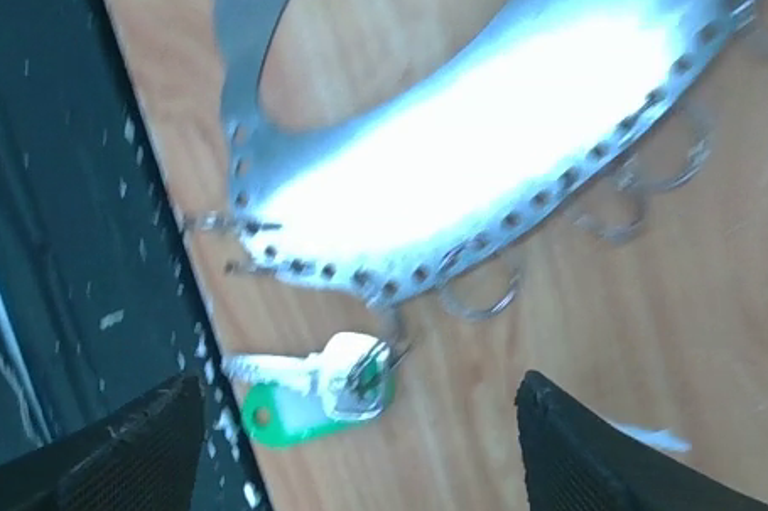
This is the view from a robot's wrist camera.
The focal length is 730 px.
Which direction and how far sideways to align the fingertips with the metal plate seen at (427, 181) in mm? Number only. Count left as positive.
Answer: -17
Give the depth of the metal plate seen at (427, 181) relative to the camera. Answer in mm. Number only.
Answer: 204
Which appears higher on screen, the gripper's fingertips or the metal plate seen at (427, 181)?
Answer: the metal plate seen at (427, 181)
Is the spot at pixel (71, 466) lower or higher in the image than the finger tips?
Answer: lower
